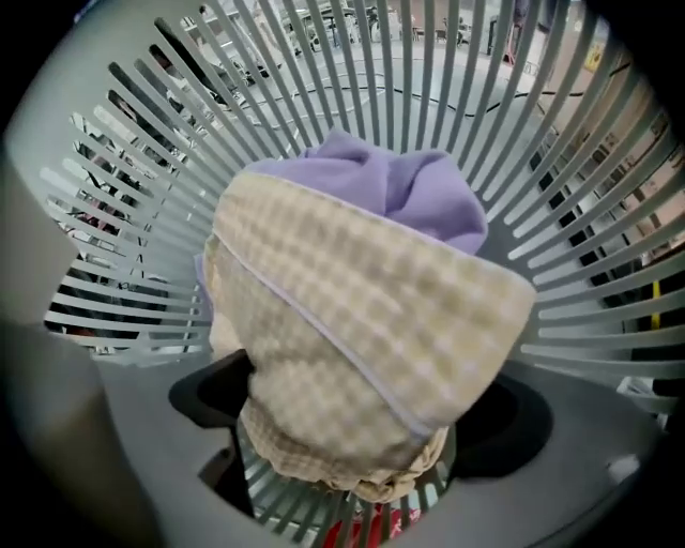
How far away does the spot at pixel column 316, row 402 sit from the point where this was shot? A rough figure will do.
6 cm.
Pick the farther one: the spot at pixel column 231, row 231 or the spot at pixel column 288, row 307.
The spot at pixel column 231, row 231.
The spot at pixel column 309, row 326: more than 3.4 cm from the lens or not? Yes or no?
Yes.
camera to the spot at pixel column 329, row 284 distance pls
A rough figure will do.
7 cm.
